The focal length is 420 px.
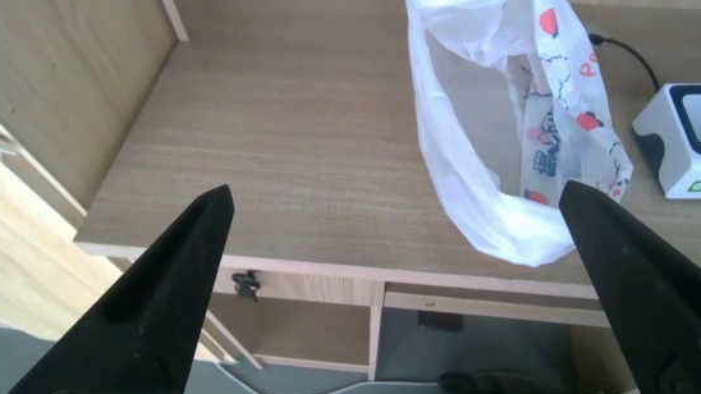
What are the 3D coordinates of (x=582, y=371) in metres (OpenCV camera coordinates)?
(0.539, 0.406, 0.948)

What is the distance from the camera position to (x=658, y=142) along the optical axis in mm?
441

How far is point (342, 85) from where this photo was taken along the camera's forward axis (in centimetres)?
53.6

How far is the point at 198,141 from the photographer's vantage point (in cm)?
48.1

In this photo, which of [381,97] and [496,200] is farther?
[381,97]

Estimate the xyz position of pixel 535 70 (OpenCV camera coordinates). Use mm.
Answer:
(218, -148, 499)

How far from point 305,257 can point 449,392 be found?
0.744 meters

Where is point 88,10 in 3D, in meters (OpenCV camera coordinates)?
(-0.263, -0.187, 0.433)

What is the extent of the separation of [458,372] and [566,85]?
751 millimetres

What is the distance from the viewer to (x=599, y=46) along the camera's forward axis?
1.916ft

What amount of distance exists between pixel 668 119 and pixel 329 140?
353 mm

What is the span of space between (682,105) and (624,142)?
0.066 meters

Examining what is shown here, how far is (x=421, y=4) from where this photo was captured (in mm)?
467

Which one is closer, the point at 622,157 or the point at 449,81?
the point at 622,157

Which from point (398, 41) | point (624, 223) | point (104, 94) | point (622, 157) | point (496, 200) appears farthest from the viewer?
point (398, 41)

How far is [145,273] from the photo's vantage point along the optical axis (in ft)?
0.301

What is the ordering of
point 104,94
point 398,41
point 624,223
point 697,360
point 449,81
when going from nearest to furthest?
point 697,360, point 624,223, point 104,94, point 449,81, point 398,41

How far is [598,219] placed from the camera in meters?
0.108

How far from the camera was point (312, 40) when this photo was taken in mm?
589

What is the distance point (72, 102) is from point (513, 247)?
439 mm

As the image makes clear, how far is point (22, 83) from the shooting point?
36.8cm

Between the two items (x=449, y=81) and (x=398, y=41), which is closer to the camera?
(x=449, y=81)

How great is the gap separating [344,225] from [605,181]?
0.252 meters
